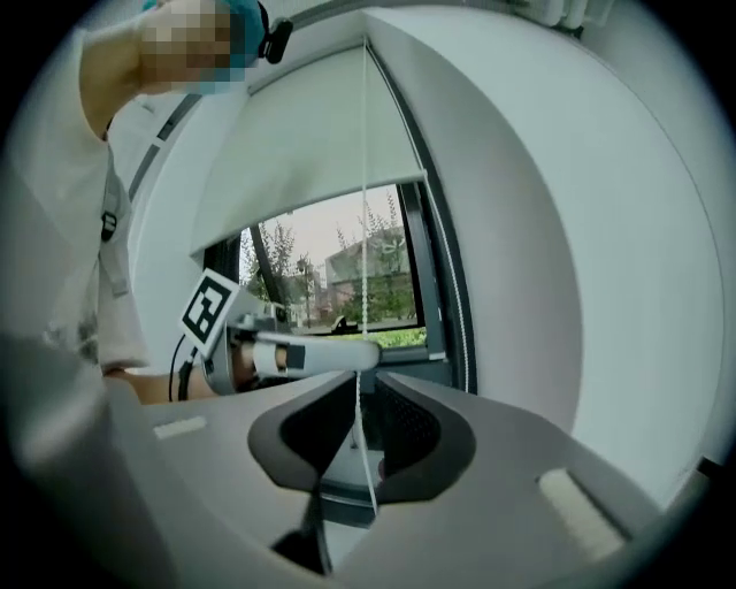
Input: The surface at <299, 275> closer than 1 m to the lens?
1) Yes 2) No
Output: 1) Yes
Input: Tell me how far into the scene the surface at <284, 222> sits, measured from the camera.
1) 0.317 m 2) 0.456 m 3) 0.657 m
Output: 3) 0.657 m
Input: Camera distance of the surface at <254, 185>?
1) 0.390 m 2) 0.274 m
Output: 1) 0.390 m
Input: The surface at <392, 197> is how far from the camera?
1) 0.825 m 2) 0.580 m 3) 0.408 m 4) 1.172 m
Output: 2) 0.580 m
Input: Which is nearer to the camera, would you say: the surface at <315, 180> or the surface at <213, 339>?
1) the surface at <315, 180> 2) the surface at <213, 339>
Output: 2) the surface at <213, 339>
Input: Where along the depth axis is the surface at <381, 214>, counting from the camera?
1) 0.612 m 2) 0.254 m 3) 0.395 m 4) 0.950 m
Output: 1) 0.612 m
